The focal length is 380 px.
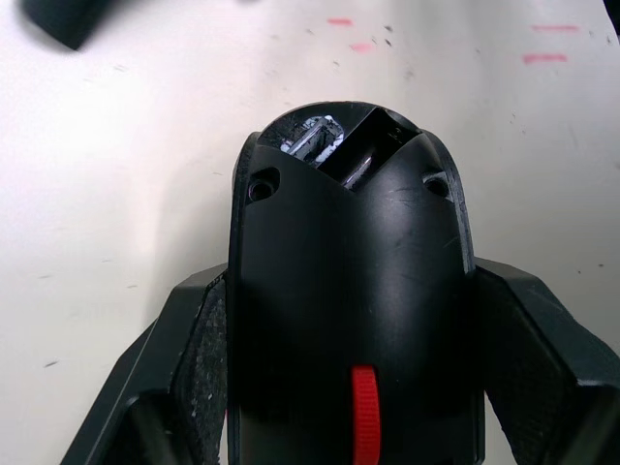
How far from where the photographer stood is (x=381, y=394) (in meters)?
0.07

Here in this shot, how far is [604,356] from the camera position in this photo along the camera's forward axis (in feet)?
0.18

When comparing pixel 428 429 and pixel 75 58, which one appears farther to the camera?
pixel 75 58

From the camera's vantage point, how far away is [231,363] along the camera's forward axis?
3.11 inches

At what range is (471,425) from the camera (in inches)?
3.02

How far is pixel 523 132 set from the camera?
0.16 metres

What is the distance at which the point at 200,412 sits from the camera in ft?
0.21

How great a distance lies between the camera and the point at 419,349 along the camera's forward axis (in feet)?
0.25

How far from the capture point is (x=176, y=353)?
5.9 cm

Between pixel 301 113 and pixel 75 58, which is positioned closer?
pixel 301 113

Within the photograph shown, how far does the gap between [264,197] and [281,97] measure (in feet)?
0.32

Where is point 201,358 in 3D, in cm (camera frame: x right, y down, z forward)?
(-1.8, 2.2, 6.5)

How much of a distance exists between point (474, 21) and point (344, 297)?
179 mm

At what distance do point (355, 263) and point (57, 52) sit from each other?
7.46 inches

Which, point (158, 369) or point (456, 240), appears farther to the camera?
point (456, 240)

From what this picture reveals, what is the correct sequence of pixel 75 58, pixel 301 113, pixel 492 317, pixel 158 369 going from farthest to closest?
pixel 75 58
pixel 301 113
pixel 492 317
pixel 158 369

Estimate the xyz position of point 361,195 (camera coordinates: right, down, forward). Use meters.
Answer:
(0.012, -0.008, 0.086)

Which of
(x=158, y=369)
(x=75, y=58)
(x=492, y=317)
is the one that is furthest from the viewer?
(x=75, y=58)

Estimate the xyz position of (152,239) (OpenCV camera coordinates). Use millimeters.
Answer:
(-60, 3, 146)

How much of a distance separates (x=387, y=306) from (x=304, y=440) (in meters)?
0.03

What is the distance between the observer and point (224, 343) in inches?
3.10

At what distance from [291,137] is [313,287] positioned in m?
0.04

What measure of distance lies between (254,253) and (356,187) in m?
0.03
